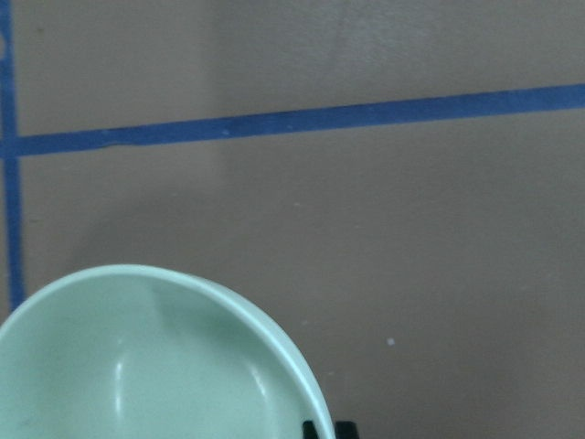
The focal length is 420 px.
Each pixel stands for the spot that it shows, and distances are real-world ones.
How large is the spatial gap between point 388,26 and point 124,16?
0.412ft

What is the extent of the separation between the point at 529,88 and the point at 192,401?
0.20 metres

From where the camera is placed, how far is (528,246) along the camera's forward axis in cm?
17.9

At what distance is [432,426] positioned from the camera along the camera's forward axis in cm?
18.3

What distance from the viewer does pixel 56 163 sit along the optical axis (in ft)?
0.69

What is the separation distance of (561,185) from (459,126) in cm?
4.9

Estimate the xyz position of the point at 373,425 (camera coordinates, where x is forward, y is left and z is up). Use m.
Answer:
(0.187, -0.035, -0.092)

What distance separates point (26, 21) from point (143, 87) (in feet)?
0.24

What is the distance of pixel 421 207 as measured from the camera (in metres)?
0.18

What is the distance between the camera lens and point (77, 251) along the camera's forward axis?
20.7 cm

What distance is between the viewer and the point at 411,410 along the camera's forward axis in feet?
0.61

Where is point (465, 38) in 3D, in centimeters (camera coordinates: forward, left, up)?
(18.3, -7.5, 7.8)

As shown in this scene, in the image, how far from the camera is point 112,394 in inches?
7.61

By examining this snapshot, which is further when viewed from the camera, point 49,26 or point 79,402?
point 49,26

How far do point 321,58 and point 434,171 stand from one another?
0.07m

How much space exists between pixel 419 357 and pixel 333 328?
3.9cm

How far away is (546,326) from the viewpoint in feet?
0.58

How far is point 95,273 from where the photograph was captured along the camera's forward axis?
0.566ft

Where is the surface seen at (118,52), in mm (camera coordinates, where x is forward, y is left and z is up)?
(205, 85, 80)

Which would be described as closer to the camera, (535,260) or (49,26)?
(535,260)
